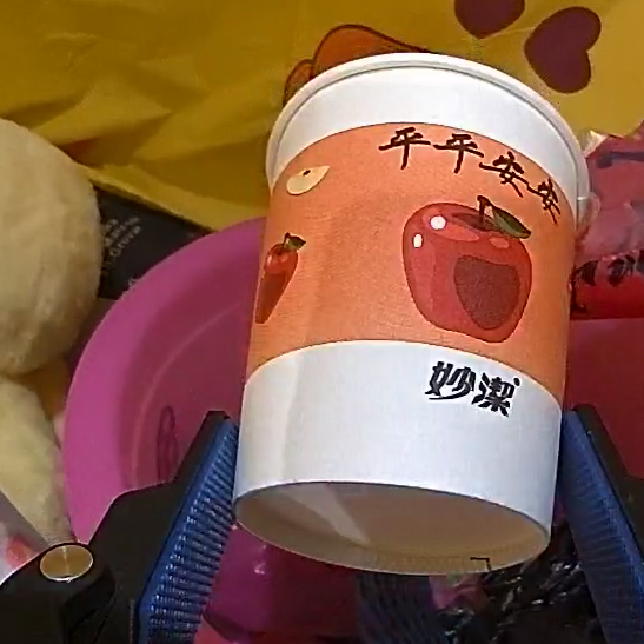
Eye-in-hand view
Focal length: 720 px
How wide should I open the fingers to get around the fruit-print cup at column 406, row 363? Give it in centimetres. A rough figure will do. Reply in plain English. In reality, the fruit-print cup at column 406, row 363 is 5 centimetres wide.
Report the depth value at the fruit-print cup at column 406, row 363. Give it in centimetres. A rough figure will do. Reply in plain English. The distance from the camera to the fruit-print cup at column 406, row 363 is 10 centimetres.
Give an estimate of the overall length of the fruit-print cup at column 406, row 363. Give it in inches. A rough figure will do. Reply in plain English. The length of the fruit-print cup at column 406, row 363 is about 4 inches.
